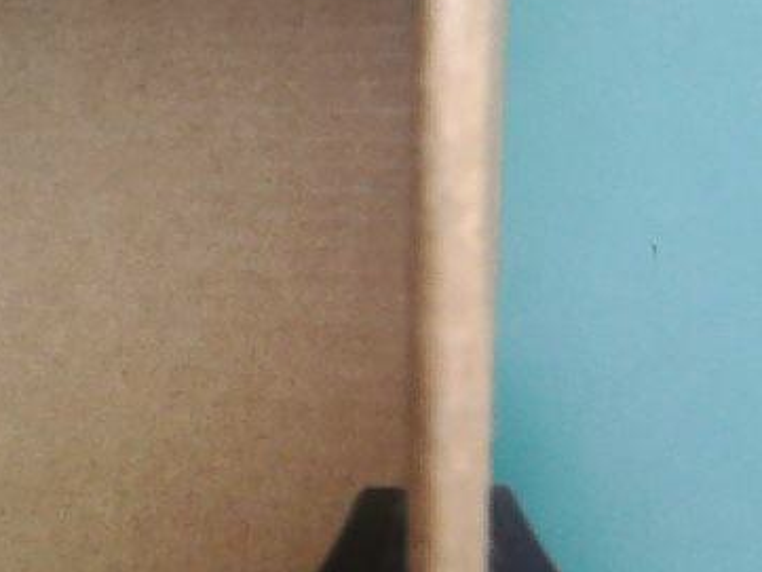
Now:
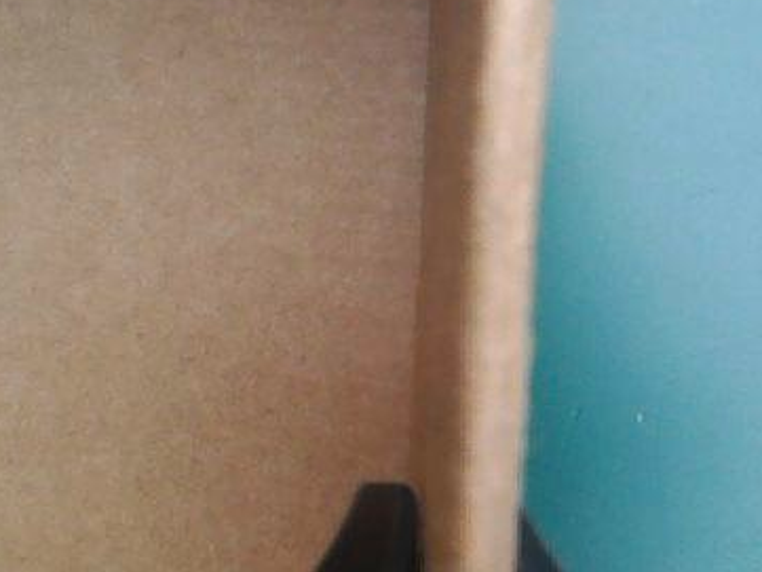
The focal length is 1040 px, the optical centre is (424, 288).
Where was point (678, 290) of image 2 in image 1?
[584, 479]
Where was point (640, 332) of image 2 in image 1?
[554, 503]
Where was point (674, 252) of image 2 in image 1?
[585, 453]
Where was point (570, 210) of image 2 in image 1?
[522, 413]
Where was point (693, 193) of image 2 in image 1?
[603, 417]
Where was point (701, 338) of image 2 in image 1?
[594, 515]
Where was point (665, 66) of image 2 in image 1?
[598, 334]
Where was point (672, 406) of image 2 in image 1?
[567, 557]
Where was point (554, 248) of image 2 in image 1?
[507, 436]
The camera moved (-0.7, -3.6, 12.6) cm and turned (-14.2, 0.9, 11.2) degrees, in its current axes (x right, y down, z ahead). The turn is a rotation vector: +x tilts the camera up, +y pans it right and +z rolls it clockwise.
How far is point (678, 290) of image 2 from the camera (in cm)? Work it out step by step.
In image 1: (584, 479)
Lens distortion: small
Corrected for the turn = (584, 479) rotated by (14.2, -0.9, -11.2) degrees = (574, 188)
Disparity in x = 574 - 678 = -104 px
Pixels from centre = 574 - 424 = 150 px
Depth = (focal length · move right - pixels from centre · move ahead) / disparity = (1040 · (-0.7) - 150 · 12.6) / (-104) = (-728 - 1890) / (-104) = -2618 / (-104) = 25.2 cm
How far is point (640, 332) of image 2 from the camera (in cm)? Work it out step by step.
In image 1: (554, 503)
Lens distortion: small
Corrected for the turn = (554, 503) rotated by (14.2, -0.9, -11.2) degrees = (549, 217)
Disparity in y = 217 - 332 = -115 px
Pixels from centre = 217 - 288 = -71 px
Depth = (focal length · move down - pixels from centre · move ahead) / disparity = (1040 · (-3.6) - (-71) · 12.6) / (-115) = (-3744 - (-894.6)) / (-115) = -2849.4 / (-115) = 24.8 cm
